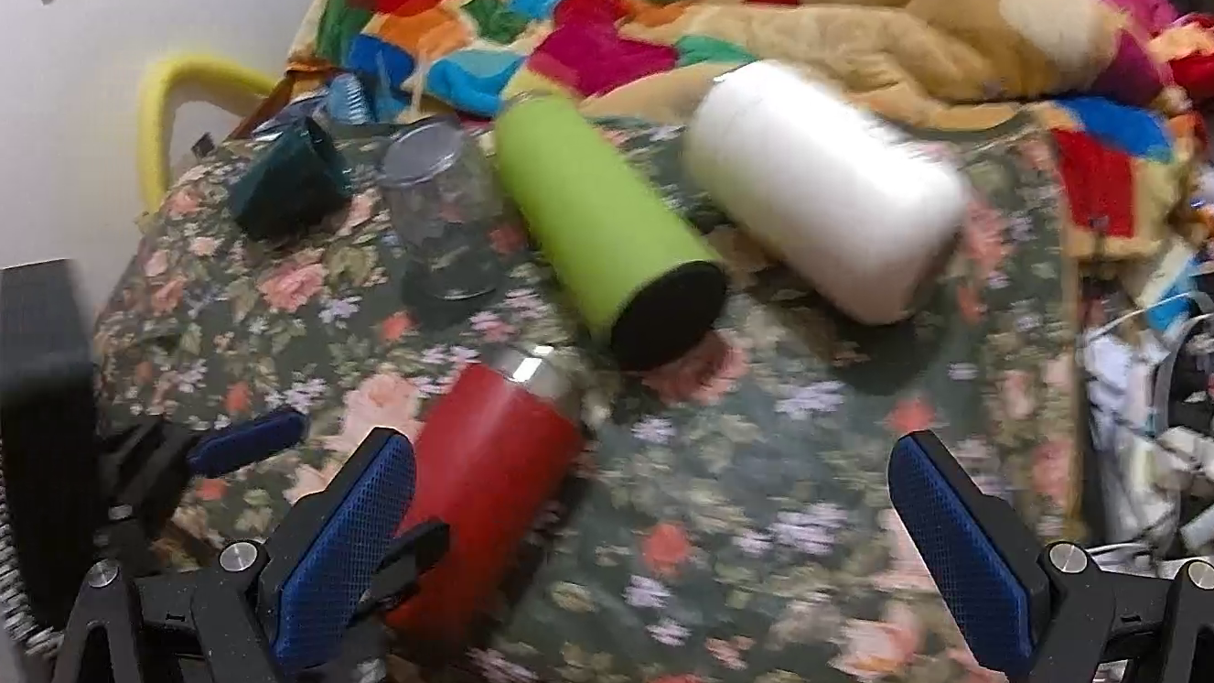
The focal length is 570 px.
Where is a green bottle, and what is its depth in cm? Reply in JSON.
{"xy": [604, 242], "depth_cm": 24.8}
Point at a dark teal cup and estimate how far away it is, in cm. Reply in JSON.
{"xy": [284, 187], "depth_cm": 33.9}
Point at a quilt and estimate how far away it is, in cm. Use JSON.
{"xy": [664, 13], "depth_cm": 69.5}
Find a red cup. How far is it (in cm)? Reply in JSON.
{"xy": [489, 480], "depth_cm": 19.6}
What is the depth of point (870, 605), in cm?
19.2
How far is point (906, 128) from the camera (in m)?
0.477
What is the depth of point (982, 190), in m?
0.365
